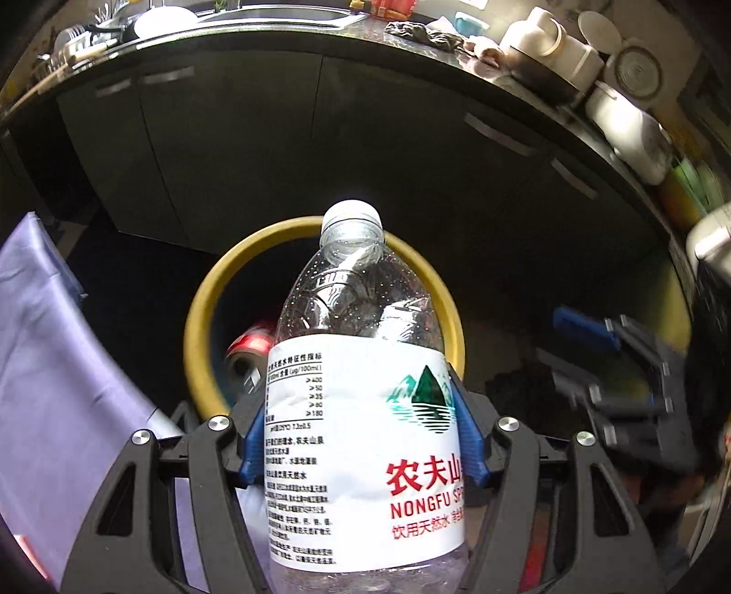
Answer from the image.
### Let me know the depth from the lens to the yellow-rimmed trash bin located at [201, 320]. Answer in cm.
19.3 cm

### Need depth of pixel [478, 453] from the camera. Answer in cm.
7.0 cm

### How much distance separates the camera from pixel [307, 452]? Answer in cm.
6.7 cm

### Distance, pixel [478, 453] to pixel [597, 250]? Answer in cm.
73.8 cm

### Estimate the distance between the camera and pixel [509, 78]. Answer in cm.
33.6 cm

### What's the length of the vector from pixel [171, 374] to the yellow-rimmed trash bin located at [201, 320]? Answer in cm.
69.5 cm

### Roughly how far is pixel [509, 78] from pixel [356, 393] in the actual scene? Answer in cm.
56.1 cm

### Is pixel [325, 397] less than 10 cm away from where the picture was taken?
Yes

